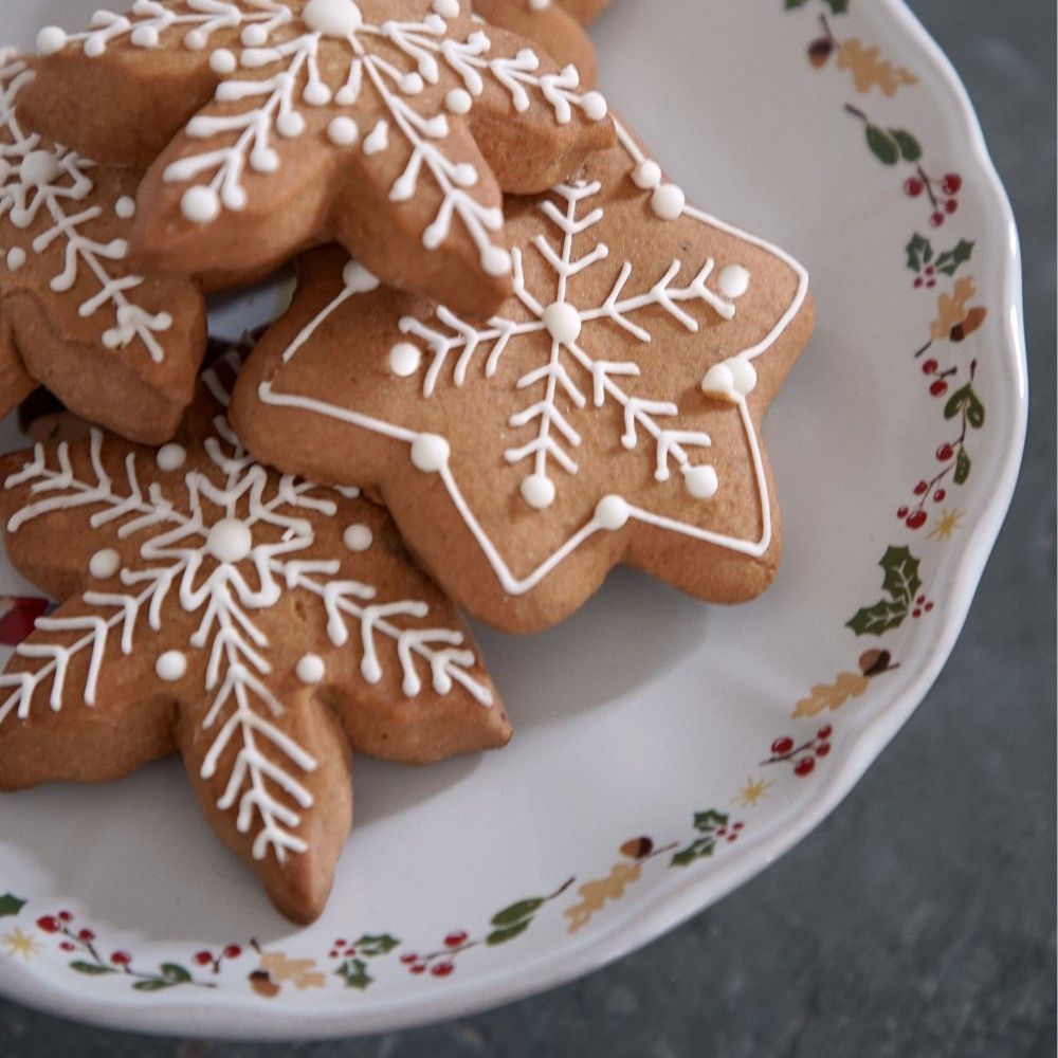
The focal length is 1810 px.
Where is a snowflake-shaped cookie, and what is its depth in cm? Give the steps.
Position in the image: (555, 398)
Opposite edges: (242, 427), (784, 377)
Apparent size = √((784 - 242)² + (427 - 377)²) = 544 px
True size ≈ 8.0 cm
Distance = focal length · true size / apparent size = 1810 · 8.0 / 544 = 26.6 cm
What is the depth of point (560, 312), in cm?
26.7
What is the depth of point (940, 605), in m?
0.270
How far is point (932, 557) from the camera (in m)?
0.276
